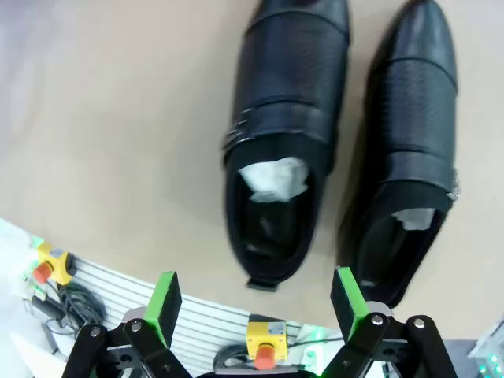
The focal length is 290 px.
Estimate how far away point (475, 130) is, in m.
0.226
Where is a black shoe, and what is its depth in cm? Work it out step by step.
Location: (296, 39)
Edges: (228, 133), (334, 148)
Apparent size = √((334 − 228)² + (148 − 133)²) = 107 px
True size ≈ 7.2 cm
Distance from the camera = focal length × true size / apparent size = 290 × 7.2 / 107 = 19.5 cm
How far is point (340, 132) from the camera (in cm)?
25.0
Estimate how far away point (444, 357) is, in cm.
6.7
